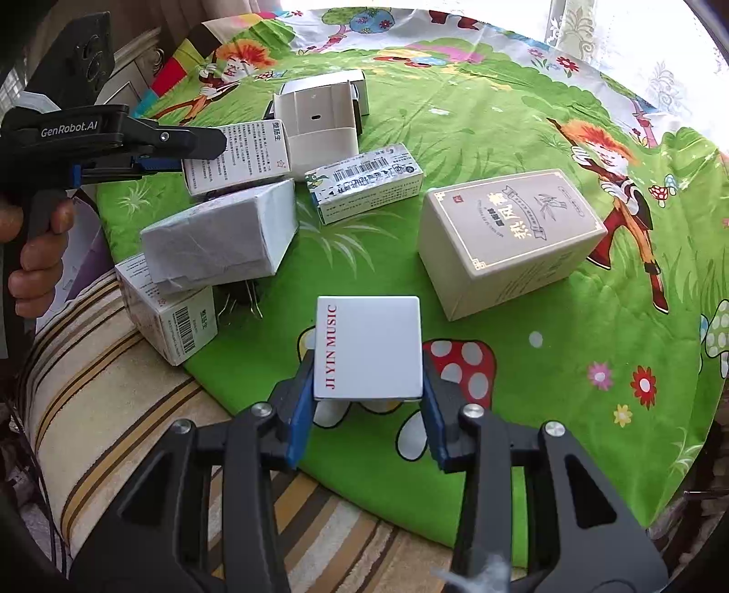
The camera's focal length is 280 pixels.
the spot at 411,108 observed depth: 250 millimeters
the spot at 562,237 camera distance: 110 millimeters
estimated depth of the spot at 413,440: 122 millimeters
